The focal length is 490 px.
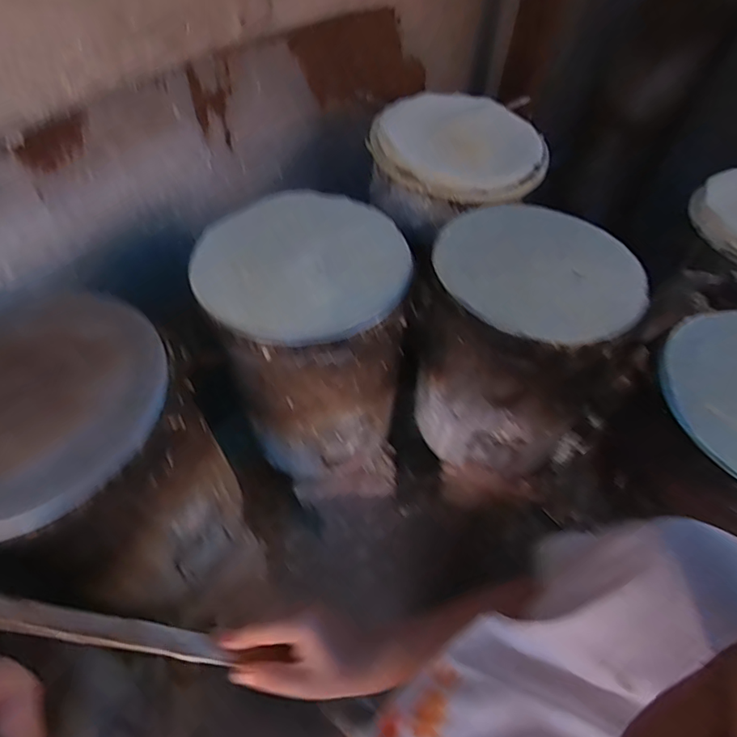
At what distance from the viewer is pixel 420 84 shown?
137.3 cm

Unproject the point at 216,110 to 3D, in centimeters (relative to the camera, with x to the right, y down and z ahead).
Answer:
(-34.0, -57.8, 110.0)

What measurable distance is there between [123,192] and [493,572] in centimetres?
135.6

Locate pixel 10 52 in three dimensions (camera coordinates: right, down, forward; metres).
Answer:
(-0.583, -0.515, 0.803)

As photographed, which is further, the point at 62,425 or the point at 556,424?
the point at 556,424

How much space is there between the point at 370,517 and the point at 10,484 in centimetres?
100.4

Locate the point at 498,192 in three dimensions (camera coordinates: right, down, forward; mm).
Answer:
(283, -382, 1063)

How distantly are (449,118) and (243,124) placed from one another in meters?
0.496

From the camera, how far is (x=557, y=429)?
1.000m

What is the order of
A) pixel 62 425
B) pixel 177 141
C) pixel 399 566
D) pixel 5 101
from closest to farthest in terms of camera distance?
1. pixel 62 425
2. pixel 5 101
3. pixel 177 141
4. pixel 399 566

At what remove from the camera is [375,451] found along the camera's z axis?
1.158 metres

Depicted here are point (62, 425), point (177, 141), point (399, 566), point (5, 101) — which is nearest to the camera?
point (62, 425)

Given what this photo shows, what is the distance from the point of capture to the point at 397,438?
5.099 ft

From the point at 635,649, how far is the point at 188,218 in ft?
3.882

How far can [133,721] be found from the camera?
1.089 metres

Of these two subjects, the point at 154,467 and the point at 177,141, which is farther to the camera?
the point at 177,141

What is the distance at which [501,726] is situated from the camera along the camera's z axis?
256mm

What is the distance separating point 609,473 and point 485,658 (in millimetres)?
705

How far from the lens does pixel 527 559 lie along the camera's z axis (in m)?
1.426

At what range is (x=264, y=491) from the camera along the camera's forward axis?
4.998ft

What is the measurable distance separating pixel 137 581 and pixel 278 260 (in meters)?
0.584

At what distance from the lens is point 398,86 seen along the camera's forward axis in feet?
4.402

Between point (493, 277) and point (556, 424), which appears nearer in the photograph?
point (493, 277)
